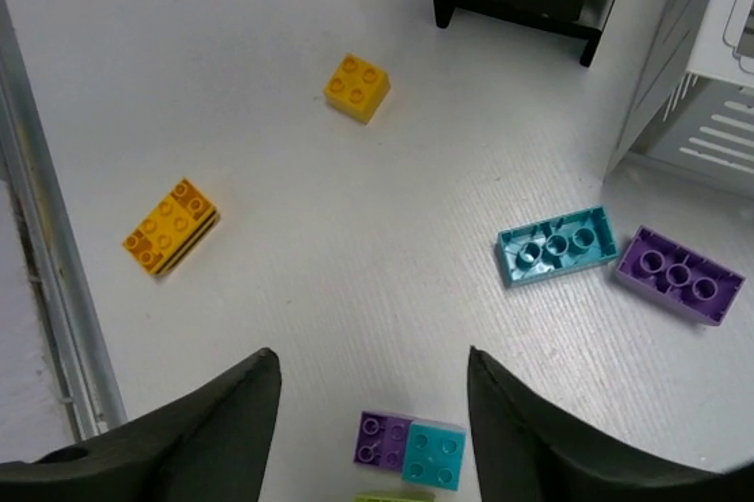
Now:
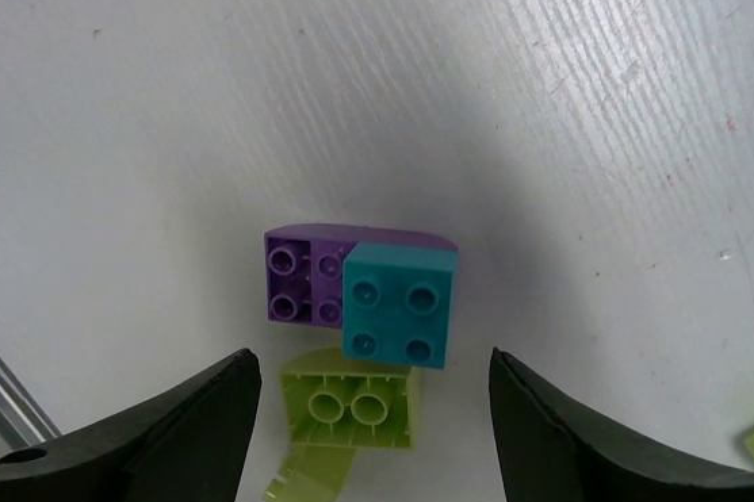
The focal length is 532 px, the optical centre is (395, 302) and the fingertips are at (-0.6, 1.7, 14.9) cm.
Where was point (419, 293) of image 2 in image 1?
[449, 443]
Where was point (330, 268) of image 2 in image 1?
[397, 433]
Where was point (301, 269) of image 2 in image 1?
[379, 433]
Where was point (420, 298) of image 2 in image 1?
[449, 445]
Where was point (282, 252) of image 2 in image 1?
[371, 421]
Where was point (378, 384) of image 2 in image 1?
out of view
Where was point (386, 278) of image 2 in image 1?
[433, 433]
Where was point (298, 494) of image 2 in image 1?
out of view
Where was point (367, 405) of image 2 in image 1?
out of view
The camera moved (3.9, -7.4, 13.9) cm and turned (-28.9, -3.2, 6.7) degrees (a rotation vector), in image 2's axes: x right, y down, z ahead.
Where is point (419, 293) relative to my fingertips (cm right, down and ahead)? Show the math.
In image 1: (449, 443)
Lens distortion: small
Corrected for the turn = (449, 443) rotated by (28.9, 3.2, -6.7) degrees = (480, 160)
Disparity in y = 160 − 293 = -133 px
Pixels from centre = 160 − 302 = -142 px
Depth = (focal length × move down − pixels from centre × move ahead) / disparity = (532 × (-7.4) − (-142) × 13.9) / (-133) = (-3936.8 − (-1973.8)) / (-133) = -1963 / (-133) = 14.8 cm
Right of the camera = (x − centre x) × depth / focal length = (419 − 395) × 14.8 / 532 = 0.7 cm
Down from the camera = (y − centre y) × depth / focal length = (293 − 302) × 14.8 / 532 = -0.3 cm
From the fingertips = (right, down, depth) − fingertips = (0.7, -0.3, 14.8) − (-0.6, 1.7, 14.9) = (1.3, -2.0, -0.1) cm
Is that point where the fingertips would close? maybe
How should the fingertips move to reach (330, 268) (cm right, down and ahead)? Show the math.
In image 1: (397, 433)
Lens distortion: small
Corrected for the turn = (397, 433) rotated by (28.9, 3.2, -6.7) degrees = (427, 156)
Disparity in y = 156 − 268 = -112 px
Pixels from centre = 156 − 302 = -146 px
Depth = (focal length × move down − pixels from centre × move ahead) / disparity = (532 × (-7.4) − (-146) × 13.9) / (-112) = (-3936.8 − (-2029.4)) / (-112) = -1907.4 / (-112) = 17.0 cm
Right of the camera = (x − centre x) × depth / focal length = (330 − 395) × 17.0 / 532 = -2.1 cm
Down from the camera = (y − centre y) × depth / focal length = (268 − 302) × 17.0 / 532 = -1.1 cm
From the fingertips = (right, down, depth) − fingertips = (-2.1, -1.1, 17.0) − (-0.6, 1.7, 14.9) = (-1.5, -2.8, 2.1) cm
Is that point where the fingertips would close? no
